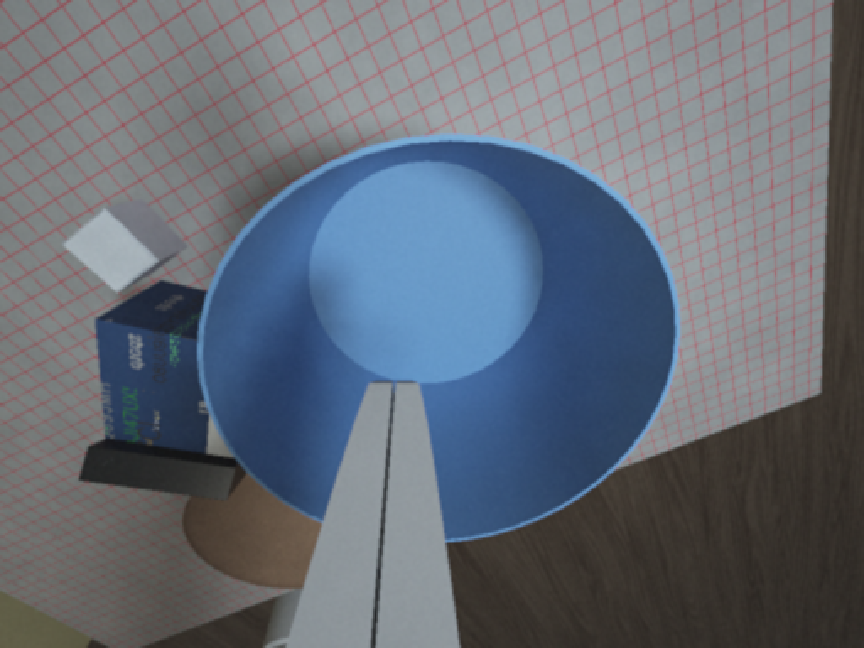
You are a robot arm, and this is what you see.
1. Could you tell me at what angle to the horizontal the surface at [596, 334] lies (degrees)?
86
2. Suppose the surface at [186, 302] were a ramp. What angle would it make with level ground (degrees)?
90
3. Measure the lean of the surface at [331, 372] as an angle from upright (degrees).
11
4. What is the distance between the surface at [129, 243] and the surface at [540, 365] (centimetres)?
28.7
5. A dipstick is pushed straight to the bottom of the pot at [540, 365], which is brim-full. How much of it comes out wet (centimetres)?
13.7
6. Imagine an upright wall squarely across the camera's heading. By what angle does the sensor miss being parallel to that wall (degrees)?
63
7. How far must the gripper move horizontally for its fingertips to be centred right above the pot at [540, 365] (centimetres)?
4.0
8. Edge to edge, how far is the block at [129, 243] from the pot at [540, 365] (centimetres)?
7.4
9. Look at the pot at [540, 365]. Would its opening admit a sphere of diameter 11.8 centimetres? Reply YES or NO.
YES
